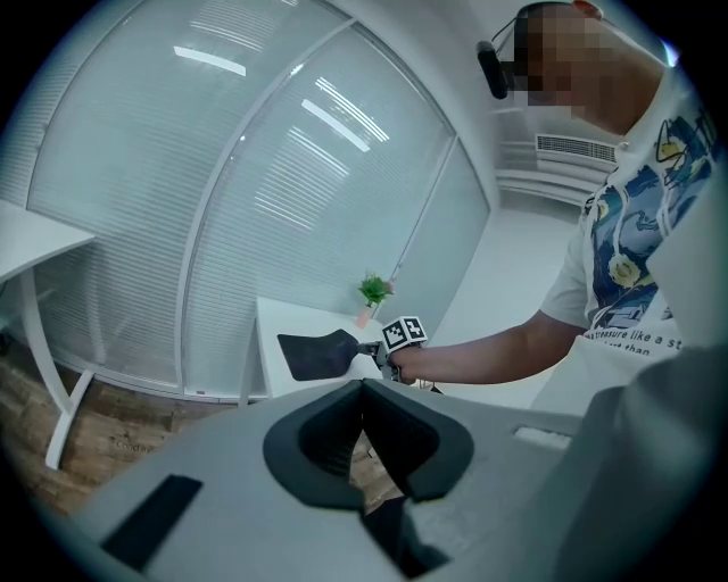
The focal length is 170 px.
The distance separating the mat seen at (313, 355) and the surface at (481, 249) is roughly 2162 mm.
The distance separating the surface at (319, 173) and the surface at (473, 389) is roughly 2400 mm.
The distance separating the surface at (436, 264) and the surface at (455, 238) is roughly 356 mm.
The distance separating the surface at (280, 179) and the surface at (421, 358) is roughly 848 mm.
